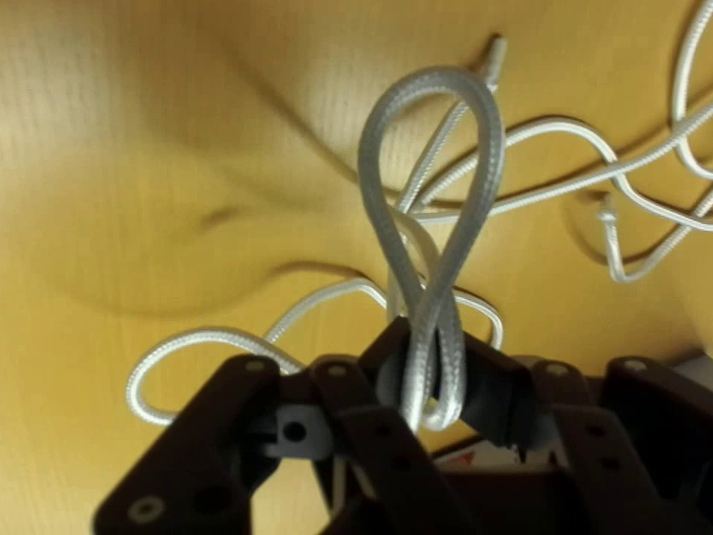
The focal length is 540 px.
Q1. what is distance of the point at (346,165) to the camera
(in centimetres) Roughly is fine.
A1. Approx. 24 cm.

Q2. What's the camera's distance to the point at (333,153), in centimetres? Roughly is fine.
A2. Approx. 24 cm.

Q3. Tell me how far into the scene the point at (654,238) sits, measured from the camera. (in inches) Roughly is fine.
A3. Approx. 14 in.

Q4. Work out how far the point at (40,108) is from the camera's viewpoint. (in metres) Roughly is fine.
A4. Approx. 0.19 m.

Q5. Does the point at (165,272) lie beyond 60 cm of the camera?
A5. Nope.

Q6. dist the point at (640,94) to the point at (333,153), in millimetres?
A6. Approx. 158 mm.

